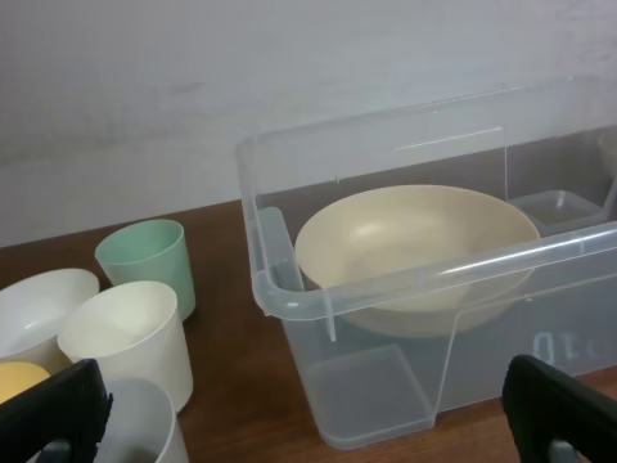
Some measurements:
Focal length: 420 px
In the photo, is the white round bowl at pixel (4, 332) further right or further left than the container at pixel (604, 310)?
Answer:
left
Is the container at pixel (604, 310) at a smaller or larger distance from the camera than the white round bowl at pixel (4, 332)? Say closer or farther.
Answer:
closer
